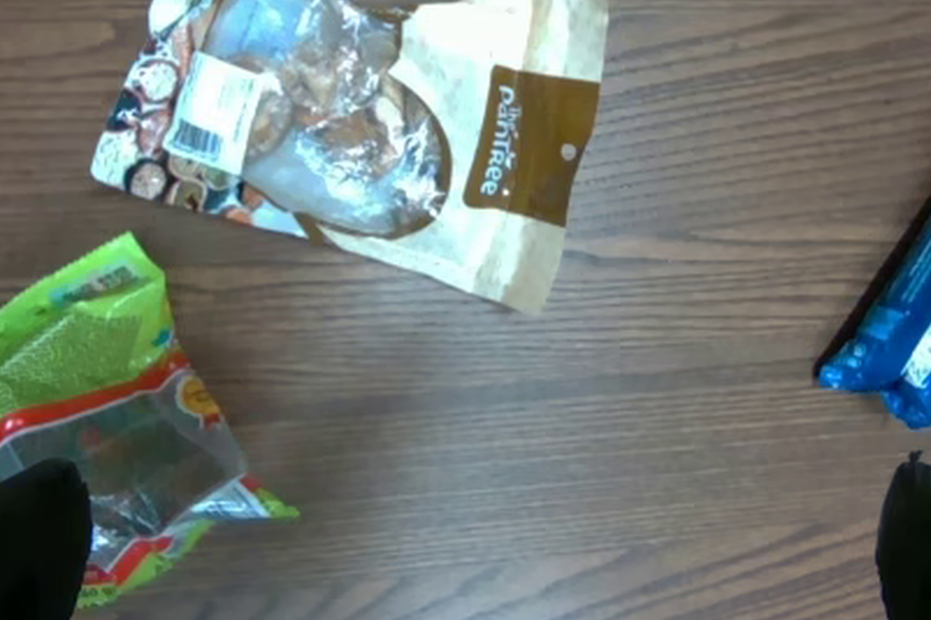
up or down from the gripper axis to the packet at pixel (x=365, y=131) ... down
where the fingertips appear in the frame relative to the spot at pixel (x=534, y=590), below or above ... above
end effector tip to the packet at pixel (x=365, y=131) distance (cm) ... 27.8
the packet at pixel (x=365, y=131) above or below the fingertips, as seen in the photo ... above
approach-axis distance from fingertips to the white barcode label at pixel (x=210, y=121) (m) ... 0.259
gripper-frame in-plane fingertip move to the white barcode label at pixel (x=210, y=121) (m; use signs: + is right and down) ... -0.120, 0.030
